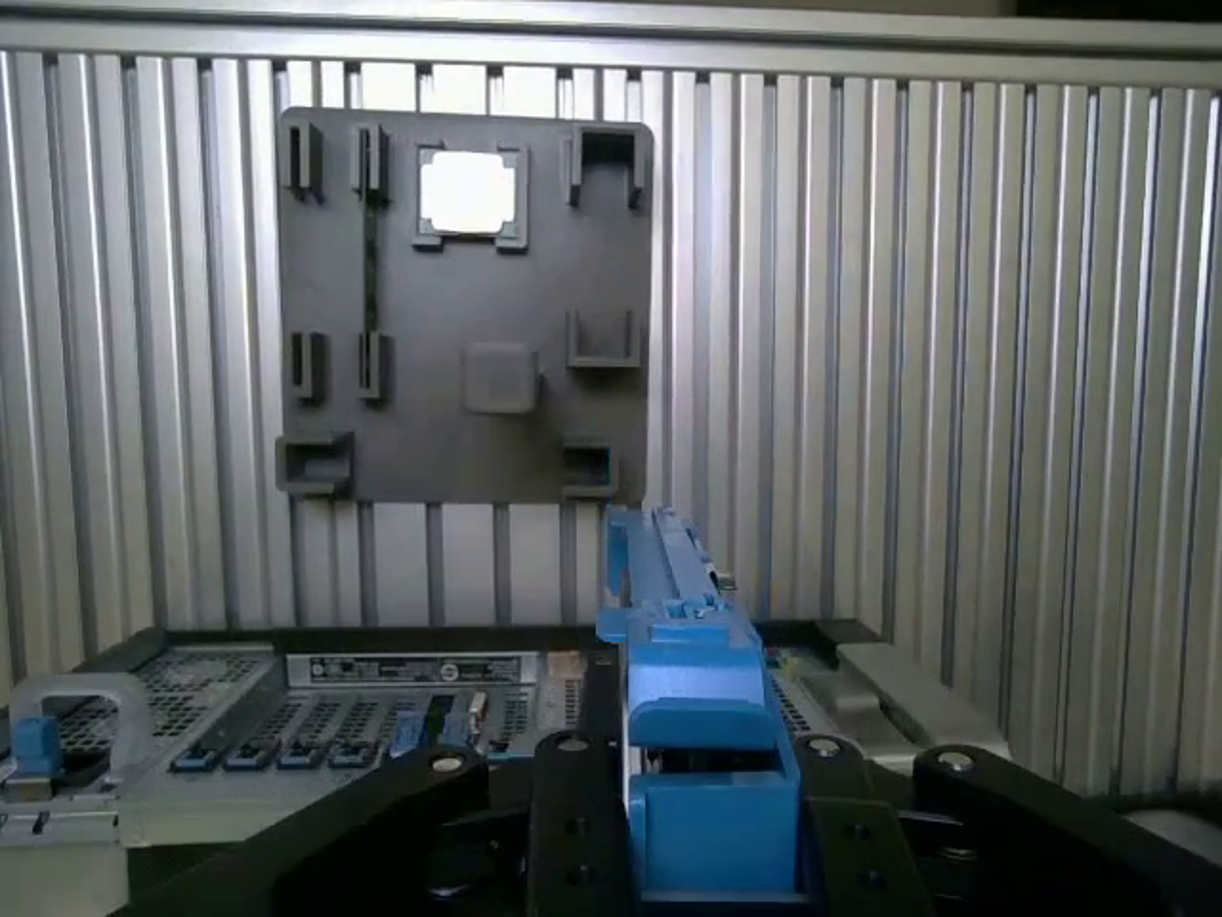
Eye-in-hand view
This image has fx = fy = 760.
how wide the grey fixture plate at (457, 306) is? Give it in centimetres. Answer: 20.8 cm
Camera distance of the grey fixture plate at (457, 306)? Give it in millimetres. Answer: 432 mm
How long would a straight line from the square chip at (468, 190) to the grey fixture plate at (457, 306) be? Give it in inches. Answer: 2.5 in
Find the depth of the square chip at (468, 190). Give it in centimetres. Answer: 41.8 cm
